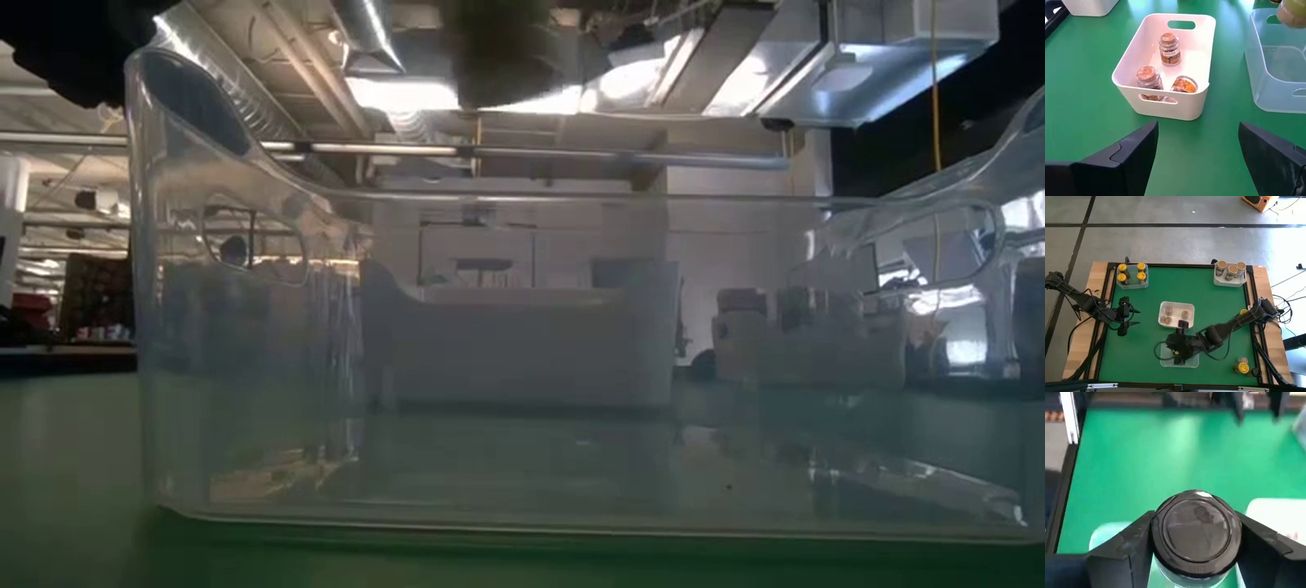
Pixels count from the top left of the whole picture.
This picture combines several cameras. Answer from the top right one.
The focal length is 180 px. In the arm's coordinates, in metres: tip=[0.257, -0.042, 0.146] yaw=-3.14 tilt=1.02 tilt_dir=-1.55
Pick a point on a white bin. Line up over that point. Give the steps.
White bin: at (1166, 103)
Spot straight below the gripper: (1191, 188)
Error right in the image ≈ -0.033 m
Error up in the image ≈ 0.101 m
Image right, in the arm's axes = (cos(yaw), sin(yaw)) = (cos(-3.14), sin(-3.14)) = (-1.000, -0.002)
Image up, in the arm's axes = (-sin(yaw), cos(yaw)) = (0.002, -1.000)
Move = error right · image right + error up · image up = -0.033 · (-1.000, -0.002) + 0.101 · (0.002, -1.000) = (0.033, -0.101) m
Goal = tip + move = (0.257, -0.042) + (0.033, -0.101) = (0.290, -0.143) m
Distance to move = √(0.033² + (-0.101)²) = 0.106 m
Lined up before moving (within 0.02 m)? 0.106 ≥ 0.02, so no
